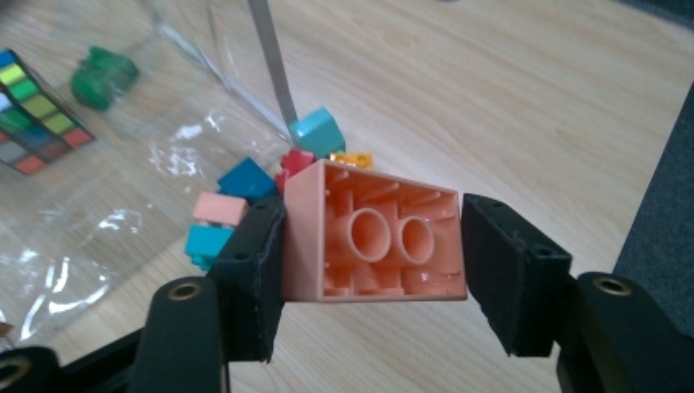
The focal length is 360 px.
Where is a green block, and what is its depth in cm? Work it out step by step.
Position in the image: (107, 72)
Edge pixels: (86, 104), (119, 55)
Size in pixels = √((119 − 86)² + (104 − 55)²) = 59 px
True size ≈ 5.1 cm
Distance = focal length × true size ÷ size in pixels = 360 × 5.1 ÷ 59 = 31.1 cm
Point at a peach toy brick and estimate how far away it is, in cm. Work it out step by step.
Position in the image: (374, 249)
Edge pixels: (374, 172), (374, 300)
Size in pixels = 300 − 172 = 128 px
True size ≈ 3.2 cm
Distance = focal length × true size ÷ size in pixels = 360 × 3.2 ÷ 128 = 9.0 cm
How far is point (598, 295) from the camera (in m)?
0.063
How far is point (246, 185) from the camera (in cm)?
24.2
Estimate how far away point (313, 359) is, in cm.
22.5
